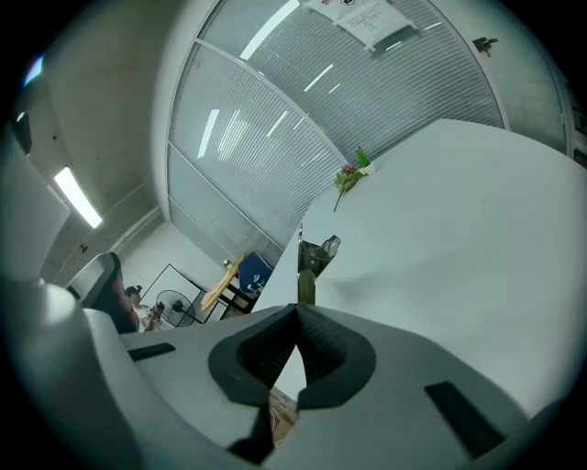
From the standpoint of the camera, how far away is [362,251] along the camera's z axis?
31.2cm

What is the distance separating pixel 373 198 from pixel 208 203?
5.707 ft

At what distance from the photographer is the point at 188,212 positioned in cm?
186.1

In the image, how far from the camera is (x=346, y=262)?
1.085 feet

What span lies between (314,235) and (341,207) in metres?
0.173

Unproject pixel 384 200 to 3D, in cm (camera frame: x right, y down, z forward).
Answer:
(27.3, -10.4, 37.0)

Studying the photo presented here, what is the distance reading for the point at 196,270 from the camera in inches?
102.18

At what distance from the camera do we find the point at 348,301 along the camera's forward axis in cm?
24.7

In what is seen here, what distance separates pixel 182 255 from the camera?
98.76 inches

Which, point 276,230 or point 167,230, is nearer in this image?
point 276,230

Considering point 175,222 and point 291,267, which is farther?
point 175,222

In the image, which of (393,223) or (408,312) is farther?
(393,223)

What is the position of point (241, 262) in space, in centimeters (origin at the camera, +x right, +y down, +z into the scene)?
(-46.0, 24.5, 114.6)

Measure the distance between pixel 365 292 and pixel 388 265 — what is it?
6.7 cm

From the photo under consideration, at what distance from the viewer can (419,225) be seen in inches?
8.88

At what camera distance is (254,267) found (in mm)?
1076

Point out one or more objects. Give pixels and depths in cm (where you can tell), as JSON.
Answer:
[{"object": "flower sprig", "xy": [350, 174], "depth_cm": 64.7}, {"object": "table", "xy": [458, 211]}]

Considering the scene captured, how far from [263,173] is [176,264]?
286.1cm
